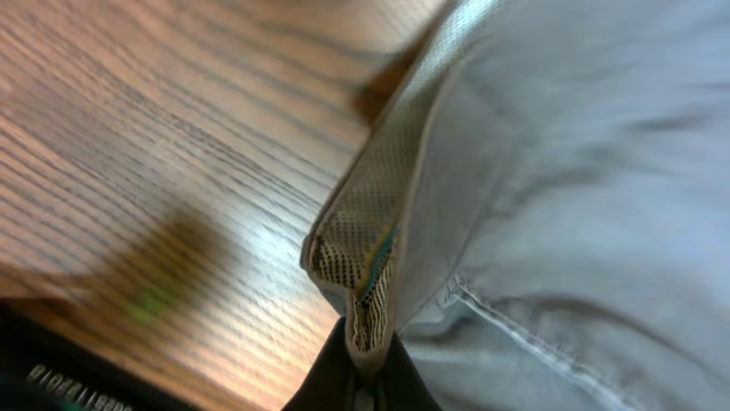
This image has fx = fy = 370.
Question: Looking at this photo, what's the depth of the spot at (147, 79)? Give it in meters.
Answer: 0.130 m

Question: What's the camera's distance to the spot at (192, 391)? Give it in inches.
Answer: 7.5 in

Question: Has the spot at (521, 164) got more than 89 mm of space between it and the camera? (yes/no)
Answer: yes

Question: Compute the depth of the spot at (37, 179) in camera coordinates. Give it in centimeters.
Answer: 14.4 cm

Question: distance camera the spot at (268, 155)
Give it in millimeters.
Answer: 143 mm

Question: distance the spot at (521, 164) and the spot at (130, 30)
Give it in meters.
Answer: 0.140 m

